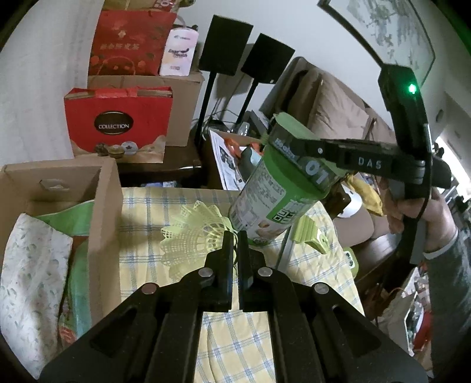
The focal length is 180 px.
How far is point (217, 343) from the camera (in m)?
0.167
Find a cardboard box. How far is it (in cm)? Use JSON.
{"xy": [185, 88], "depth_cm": 47.0}
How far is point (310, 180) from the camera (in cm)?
20.1
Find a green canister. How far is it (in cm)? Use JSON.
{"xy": [278, 193], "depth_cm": 20.3}
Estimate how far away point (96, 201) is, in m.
0.141
